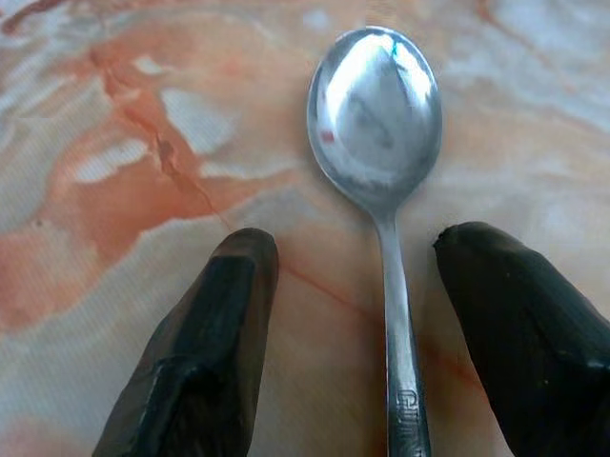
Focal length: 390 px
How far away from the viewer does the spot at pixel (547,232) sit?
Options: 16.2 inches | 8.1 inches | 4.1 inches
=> 4.1 inches
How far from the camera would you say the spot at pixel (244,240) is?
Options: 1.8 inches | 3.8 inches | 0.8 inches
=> 3.8 inches
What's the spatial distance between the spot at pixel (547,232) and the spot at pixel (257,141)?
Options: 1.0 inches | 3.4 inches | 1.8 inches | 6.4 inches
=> 3.4 inches
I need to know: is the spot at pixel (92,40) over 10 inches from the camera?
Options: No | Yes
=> No
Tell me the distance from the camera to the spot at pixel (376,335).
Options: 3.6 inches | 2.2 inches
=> 3.6 inches
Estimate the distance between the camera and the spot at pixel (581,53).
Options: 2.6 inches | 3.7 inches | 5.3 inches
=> 5.3 inches
